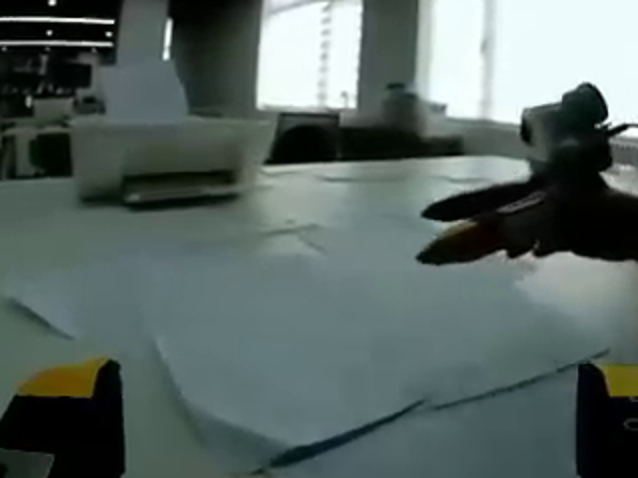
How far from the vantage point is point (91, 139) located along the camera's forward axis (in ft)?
2.170

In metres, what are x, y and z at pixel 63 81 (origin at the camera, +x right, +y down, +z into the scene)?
(-3.902, -2.199, 5.176)

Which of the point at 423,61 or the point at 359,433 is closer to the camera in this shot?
the point at 359,433

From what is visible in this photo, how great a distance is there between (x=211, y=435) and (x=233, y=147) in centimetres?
72.0

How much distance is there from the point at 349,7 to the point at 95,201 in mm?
3441

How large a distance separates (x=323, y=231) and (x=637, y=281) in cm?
46.1

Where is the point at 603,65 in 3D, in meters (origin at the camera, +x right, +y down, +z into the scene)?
(1.636, -0.939, 1.868)

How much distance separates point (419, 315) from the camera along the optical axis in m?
0.383

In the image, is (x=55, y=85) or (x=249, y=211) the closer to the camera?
(x=249, y=211)

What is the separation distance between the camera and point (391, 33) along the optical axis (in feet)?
10.004

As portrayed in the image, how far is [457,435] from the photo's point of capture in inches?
8.94

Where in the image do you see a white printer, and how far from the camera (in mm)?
(165, 153), 784 mm

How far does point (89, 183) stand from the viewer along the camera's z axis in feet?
2.344

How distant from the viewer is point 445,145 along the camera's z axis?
2620mm

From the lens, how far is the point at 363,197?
0.903m

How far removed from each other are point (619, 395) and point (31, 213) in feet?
2.544

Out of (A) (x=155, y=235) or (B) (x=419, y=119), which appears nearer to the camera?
(A) (x=155, y=235)

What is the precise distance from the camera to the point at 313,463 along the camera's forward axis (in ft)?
0.682
